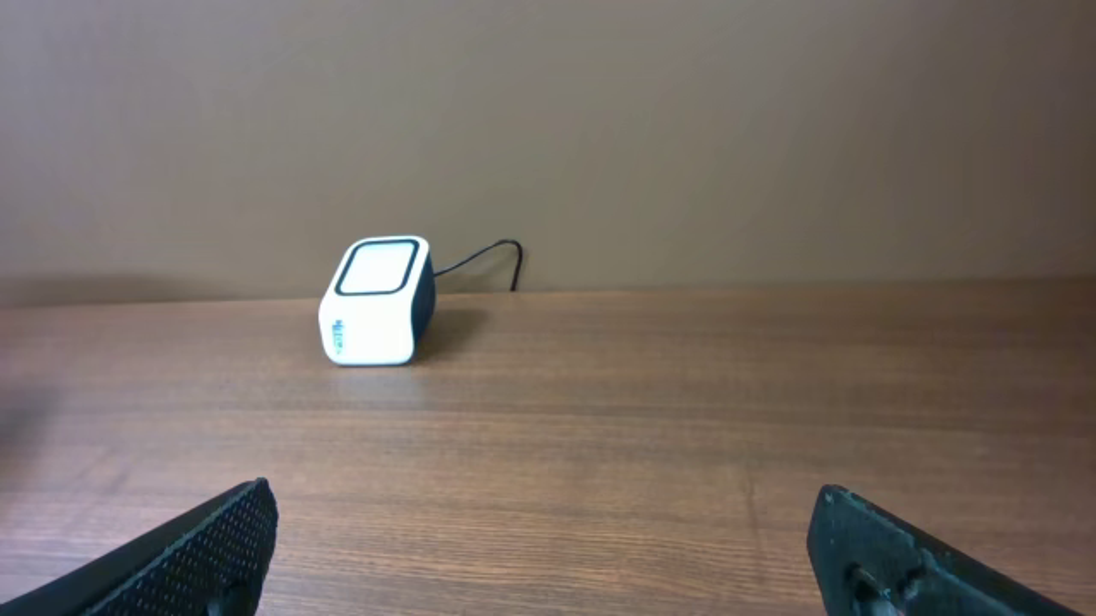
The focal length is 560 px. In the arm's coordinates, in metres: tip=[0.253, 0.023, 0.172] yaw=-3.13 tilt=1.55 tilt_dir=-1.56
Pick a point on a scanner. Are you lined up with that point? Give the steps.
Scanner: pixel (379, 303)
Where the gripper would land, going straight down: below the picture
Error right in the picture ≈ -0.162 m
Error up in the picture ≈ 0.385 m
Picture right, in the arm's axes = (cos(yaw), sin(yaw)) = (cos(-3.13), sin(-3.13)) = (-1.000, -0.012)
Picture up, in the arm's axes = (-sin(yaw), cos(yaw)) = (0.012, -1.000)
Move = error right × picture right + error up × picture up = -0.162 × (-1.000, -0.012) + 0.385 × (0.012, -1.000) = (0.167, -0.383) m
Target = tip + move = (0.253, 0.023) + (0.167, -0.383) = (0.420, -0.360) m
Length of the move = √(0.167² + (-0.383)²) = 0.418 m
Lined up (within 0.02 m)? 0.418 ≥ 0.02, so no
